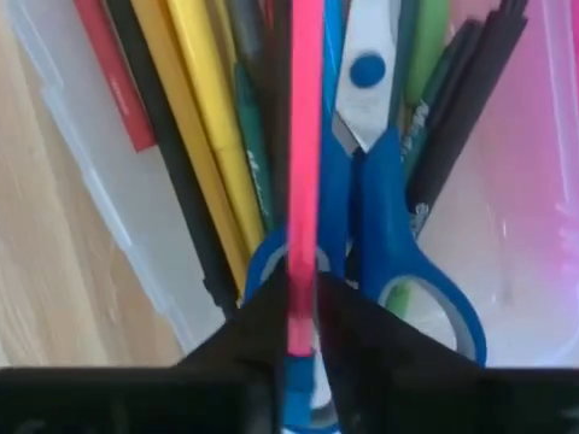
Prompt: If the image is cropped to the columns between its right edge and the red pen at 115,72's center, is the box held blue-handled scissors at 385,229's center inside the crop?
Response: yes

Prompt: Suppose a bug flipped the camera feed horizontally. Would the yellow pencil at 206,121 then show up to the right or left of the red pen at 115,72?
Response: left

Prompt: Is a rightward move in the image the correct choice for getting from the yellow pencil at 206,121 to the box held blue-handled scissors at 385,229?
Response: yes

